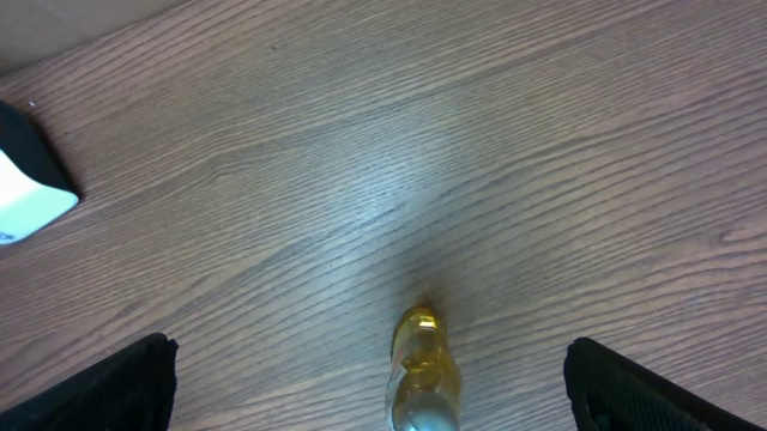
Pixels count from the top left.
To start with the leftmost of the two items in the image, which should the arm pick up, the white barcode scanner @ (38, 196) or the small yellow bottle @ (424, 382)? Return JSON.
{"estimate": "the white barcode scanner"}
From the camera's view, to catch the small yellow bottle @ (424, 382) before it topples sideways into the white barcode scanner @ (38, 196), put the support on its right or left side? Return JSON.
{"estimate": "left"}
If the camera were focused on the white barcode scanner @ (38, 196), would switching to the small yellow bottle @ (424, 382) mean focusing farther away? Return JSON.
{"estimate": "no"}
